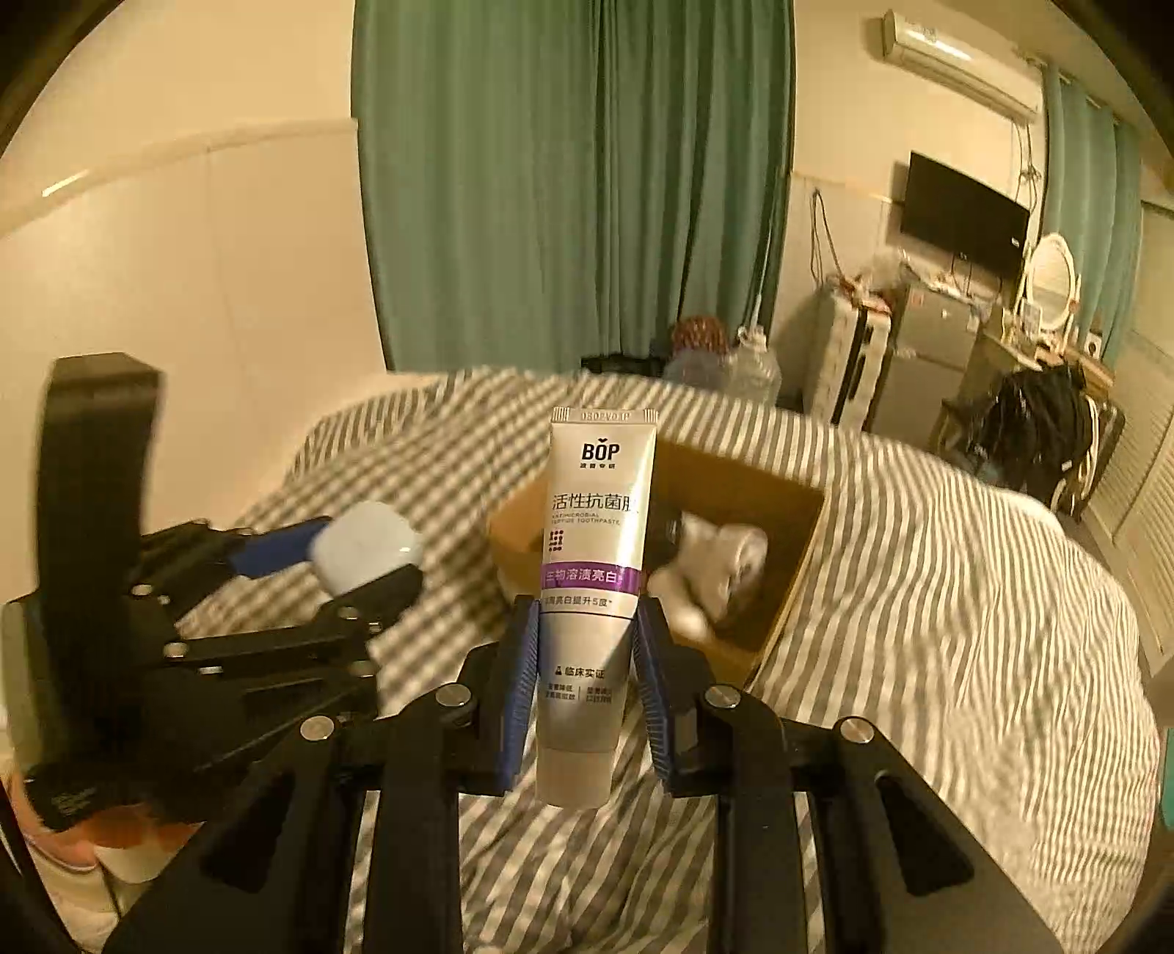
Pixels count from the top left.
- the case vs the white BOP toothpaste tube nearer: white BOP toothpaste tube
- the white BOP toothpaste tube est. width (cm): 2.6
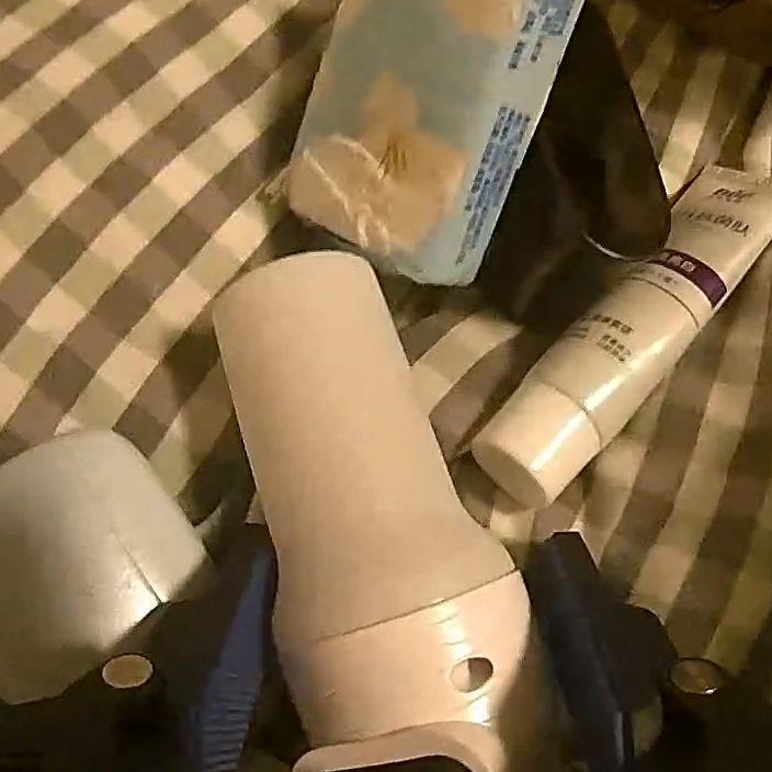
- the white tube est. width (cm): 2.1
